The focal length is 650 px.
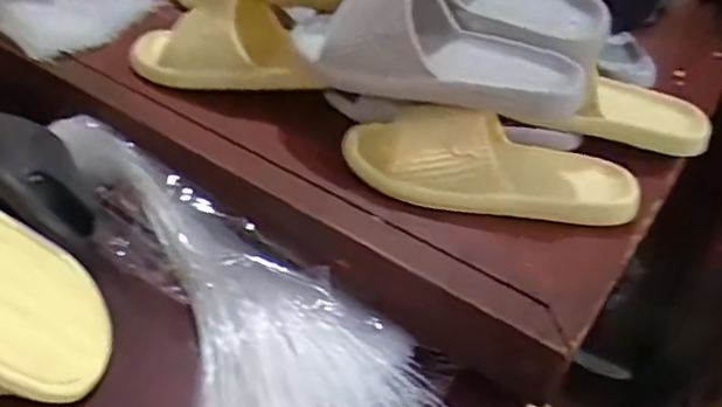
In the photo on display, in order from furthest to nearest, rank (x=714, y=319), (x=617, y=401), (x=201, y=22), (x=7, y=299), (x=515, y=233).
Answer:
1. (x=617, y=401)
2. (x=714, y=319)
3. (x=201, y=22)
4. (x=515, y=233)
5. (x=7, y=299)

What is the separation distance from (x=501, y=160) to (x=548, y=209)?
5.5 cm

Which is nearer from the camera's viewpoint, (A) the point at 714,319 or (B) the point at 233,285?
(B) the point at 233,285

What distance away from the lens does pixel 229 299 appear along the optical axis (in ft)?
1.650

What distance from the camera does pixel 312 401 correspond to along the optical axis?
18.00 inches

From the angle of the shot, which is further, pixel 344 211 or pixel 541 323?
pixel 344 211

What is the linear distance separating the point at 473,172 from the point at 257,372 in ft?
0.756

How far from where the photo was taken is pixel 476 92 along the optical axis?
52.9 centimetres

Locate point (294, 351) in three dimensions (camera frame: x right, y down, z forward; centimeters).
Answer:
(-4.8, 10.8, 47.7)

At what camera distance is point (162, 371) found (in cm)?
48.9

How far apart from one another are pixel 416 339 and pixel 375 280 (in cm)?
5.8

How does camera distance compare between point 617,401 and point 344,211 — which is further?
point 617,401

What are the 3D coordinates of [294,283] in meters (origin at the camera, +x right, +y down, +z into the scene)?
(-0.051, 0.062, 0.507)

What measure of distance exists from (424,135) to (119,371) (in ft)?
1.018

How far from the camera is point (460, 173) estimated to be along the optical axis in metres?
0.536

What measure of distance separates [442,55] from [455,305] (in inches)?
8.07

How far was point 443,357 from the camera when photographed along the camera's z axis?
1.668ft

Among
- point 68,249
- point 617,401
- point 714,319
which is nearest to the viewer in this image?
point 68,249

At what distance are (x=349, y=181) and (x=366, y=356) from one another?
0.497ft

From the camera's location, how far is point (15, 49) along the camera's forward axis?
0.665m

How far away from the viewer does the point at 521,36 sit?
1.931 ft

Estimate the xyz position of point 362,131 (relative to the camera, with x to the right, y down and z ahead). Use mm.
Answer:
(2, -63, 575)

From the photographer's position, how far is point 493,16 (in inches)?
23.52
